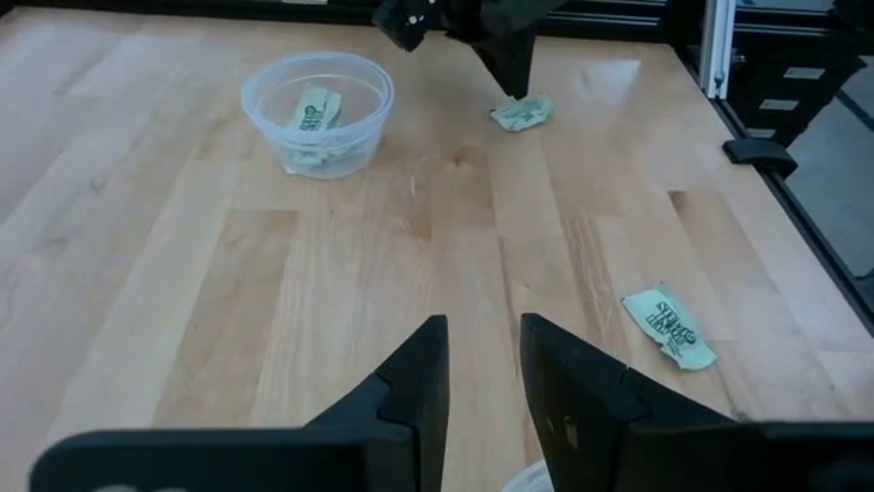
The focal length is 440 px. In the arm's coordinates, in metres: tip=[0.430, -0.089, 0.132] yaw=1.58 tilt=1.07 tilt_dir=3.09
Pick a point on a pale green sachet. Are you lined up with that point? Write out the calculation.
Pale green sachet: at (657, 309)
Where the gripper would land if it went straight down: (436, 474)
Offset right in the picture ~ 0.136 m
Offset up in the picture ~ 0.094 m
Picture right, in the arm's axes = (cos(yaw), sin(yaw)) = (cos(1.58), sin(1.58)) = (-0.009, 1.000)
Picture up, in the arm's axes = (-sin(yaw), cos(yaw)) = (-1.000, -0.009)
Move = offset right * picture right + offset up * picture up = 0.136 * (-0.009, 1.000) + 0.094 * (-1.000, -0.009) = (-0.095, 0.135) m
Goal = tip + move = (0.430, -0.089) + (-0.095, 0.135) = (0.335, 0.046) m
Distance to move = sqrt((-0.095)**2 + 0.135**2) = 0.165 m
Lined up (within 0.02 m)? 0.165 >= 0.02, so no
